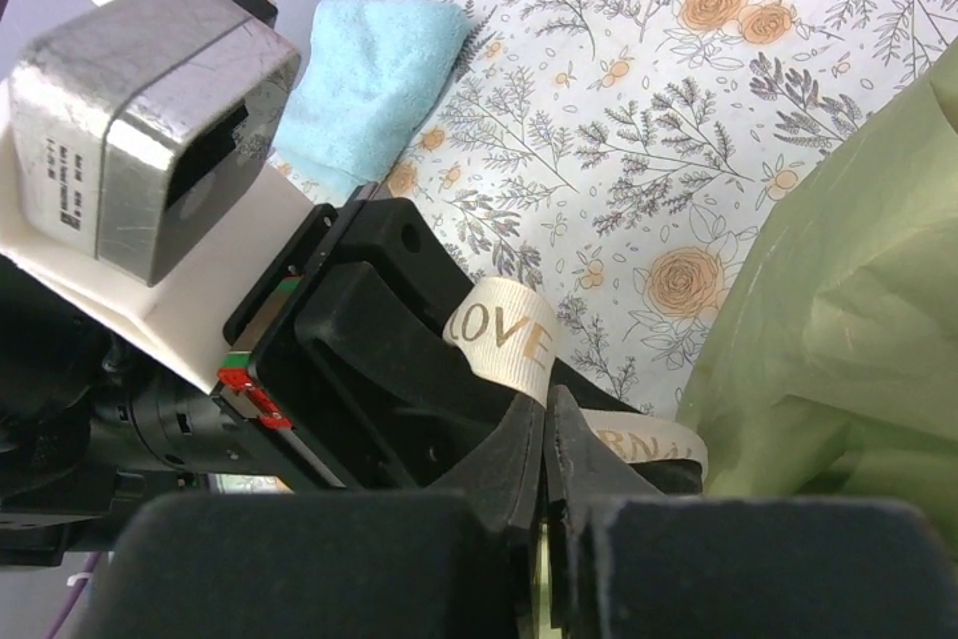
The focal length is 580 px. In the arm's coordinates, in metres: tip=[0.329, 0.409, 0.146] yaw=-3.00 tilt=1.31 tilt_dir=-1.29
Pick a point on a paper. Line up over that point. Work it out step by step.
Paper: pixel (898, 380)
Going straight down, the gripper lands at: (546, 396)
Offset right in the image ~ 0.082 m
Offset up in the image ~ 0.003 m
Image right, in the arm's axes = (cos(yaw), sin(yaw)) = (cos(-3.00), sin(-3.00)) = (-0.990, -0.141)
Image up, in the arm's axes = (-sin(yaw), cos(yaw)) = (0.141, -0.990)
Move = offset right * image right + offset up * image up = 0.082 * (-0.990, -0.141) + 0.003 * (0.141, -0.990) = (-0.081, -0.015) m
Target = tip + move = (0.329, 0.409) + (-0.081, -0.015) = (0.248, 0.394) m
Distance to move = sqrt((-0.081)**2 + (-0.015)**2) = 0.082 m
Lined up to begin with (within 0.02 m)? 0.082 >= 0.02, so no
